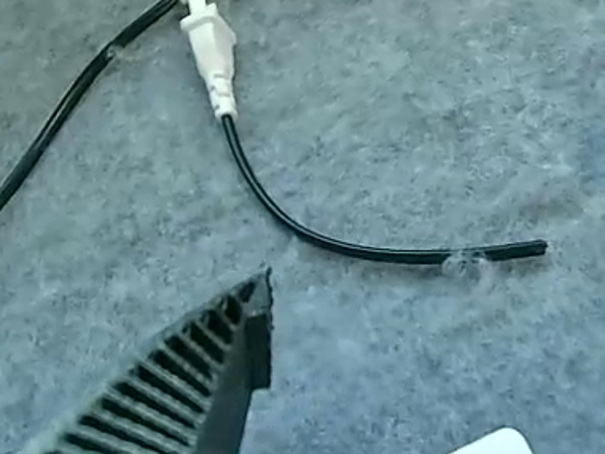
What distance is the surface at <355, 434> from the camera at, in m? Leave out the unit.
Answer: 0.203
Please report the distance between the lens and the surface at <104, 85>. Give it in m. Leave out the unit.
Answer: 0.284
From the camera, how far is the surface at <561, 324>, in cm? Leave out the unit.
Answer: 19.6
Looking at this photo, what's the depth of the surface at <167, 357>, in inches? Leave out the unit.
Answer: 4.2
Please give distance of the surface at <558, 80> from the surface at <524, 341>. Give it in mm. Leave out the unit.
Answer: 83
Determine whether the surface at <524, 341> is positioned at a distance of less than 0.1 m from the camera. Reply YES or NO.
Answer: NO
